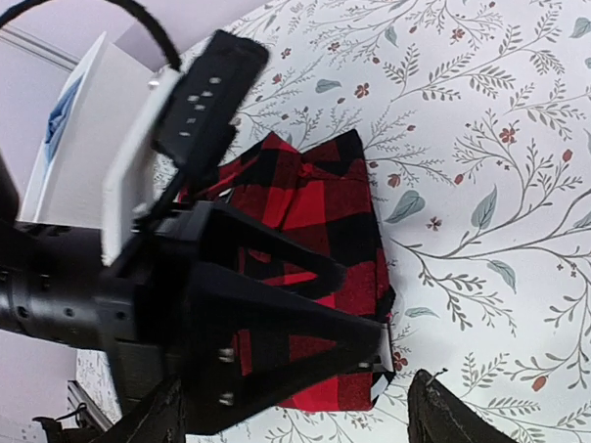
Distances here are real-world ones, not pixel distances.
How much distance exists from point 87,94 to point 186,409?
0.483 meters

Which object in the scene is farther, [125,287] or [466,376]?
[466,376]

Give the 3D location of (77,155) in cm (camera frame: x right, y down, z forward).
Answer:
(-31.4, -9.5, 40.5)

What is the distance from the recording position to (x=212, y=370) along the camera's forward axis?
0.319 feet

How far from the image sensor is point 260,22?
0.440 metres

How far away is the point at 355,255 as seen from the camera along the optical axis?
23.2 cm

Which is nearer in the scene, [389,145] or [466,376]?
[466,376]

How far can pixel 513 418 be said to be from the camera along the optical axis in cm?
15.6

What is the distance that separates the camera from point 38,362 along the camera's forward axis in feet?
1.802

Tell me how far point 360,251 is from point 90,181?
0.411m

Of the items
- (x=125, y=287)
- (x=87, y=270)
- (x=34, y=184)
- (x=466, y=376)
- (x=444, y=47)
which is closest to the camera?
(x=125, y=287)

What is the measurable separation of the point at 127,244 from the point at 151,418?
0.206ft

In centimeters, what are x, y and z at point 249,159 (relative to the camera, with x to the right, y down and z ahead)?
(-4.7, -6.2, 32.9)

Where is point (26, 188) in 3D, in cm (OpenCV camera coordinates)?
(-58.5, -7.3, 56.1)

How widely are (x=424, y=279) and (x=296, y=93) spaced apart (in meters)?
0.237

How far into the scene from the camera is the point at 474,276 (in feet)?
0.656

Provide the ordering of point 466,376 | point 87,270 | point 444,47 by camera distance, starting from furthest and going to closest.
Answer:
1. point 444,47
2. point 466,376
3. point 87,270

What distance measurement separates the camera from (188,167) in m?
0.108

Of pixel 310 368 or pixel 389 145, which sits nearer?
pixel 310 368

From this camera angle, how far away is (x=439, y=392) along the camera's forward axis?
2.94 inches

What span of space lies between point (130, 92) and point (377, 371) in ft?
1.730

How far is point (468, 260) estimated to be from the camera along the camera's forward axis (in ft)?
0.672

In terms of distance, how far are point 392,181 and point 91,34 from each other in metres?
0.684
